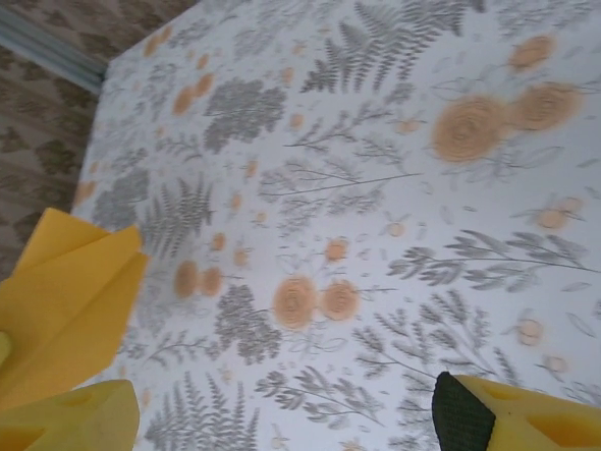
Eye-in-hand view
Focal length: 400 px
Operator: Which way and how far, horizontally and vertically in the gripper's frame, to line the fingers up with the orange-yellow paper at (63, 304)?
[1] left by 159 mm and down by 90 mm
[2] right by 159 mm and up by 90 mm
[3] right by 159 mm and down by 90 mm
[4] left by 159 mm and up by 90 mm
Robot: 1
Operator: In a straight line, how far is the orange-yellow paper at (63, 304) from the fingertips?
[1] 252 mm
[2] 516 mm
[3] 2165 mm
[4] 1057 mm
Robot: 1
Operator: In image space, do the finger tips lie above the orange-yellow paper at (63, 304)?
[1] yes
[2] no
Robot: 2
